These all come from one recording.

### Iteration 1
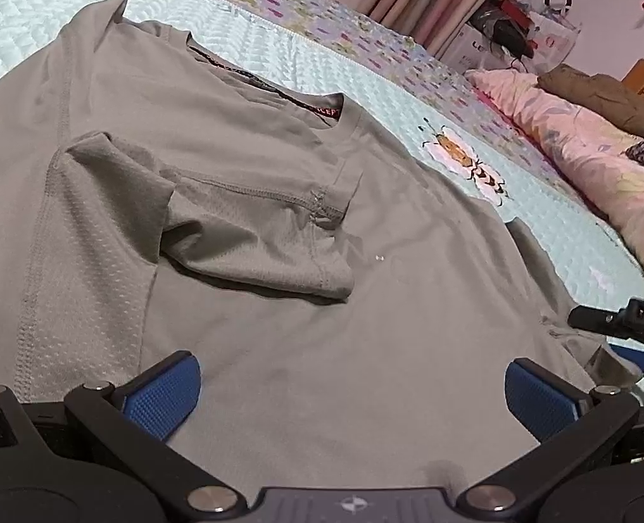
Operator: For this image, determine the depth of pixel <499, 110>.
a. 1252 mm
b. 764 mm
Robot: a
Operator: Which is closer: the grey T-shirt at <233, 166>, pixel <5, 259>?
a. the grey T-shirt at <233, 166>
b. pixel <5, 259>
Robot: b
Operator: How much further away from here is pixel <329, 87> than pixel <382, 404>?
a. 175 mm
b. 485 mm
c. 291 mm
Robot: c

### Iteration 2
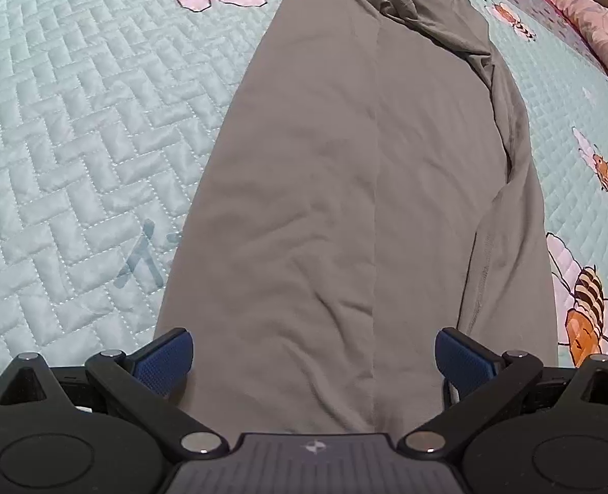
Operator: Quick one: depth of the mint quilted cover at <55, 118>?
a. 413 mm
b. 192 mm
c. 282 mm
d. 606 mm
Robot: b

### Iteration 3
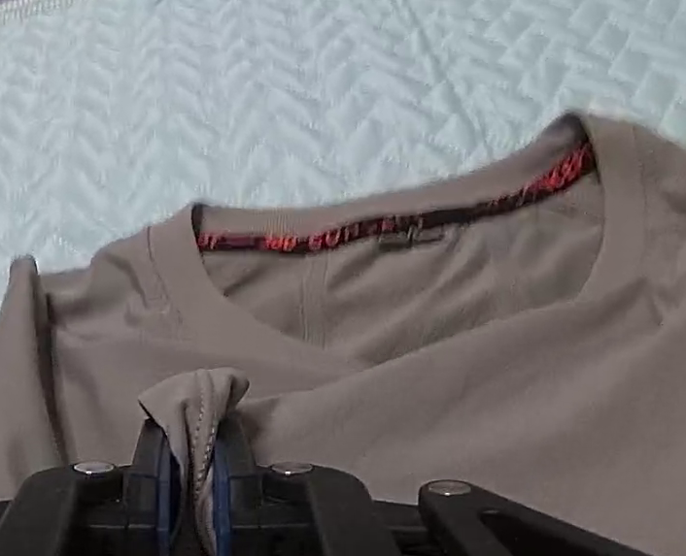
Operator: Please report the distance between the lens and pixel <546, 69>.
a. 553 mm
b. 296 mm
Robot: b
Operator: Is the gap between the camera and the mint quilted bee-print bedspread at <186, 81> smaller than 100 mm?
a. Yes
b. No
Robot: b
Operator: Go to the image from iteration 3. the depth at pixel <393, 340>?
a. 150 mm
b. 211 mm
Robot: b
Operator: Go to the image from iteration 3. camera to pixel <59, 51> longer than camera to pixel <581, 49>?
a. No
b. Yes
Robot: b
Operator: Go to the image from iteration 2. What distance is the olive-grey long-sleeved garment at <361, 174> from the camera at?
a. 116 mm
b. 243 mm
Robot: b
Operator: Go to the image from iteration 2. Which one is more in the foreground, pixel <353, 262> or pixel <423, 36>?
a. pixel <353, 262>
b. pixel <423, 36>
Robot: a
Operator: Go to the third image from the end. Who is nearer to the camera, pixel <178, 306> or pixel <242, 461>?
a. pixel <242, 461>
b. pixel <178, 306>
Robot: a
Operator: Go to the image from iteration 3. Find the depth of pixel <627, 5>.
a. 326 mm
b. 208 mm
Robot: a
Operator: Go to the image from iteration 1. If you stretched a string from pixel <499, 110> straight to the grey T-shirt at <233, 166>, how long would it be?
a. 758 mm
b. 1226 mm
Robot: b
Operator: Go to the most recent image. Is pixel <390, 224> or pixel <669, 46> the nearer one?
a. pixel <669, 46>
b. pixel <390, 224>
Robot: b
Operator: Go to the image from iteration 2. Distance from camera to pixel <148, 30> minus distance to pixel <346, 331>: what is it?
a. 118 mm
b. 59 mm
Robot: b
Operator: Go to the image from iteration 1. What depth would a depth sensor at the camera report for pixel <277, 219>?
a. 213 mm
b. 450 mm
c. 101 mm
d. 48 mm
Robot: a
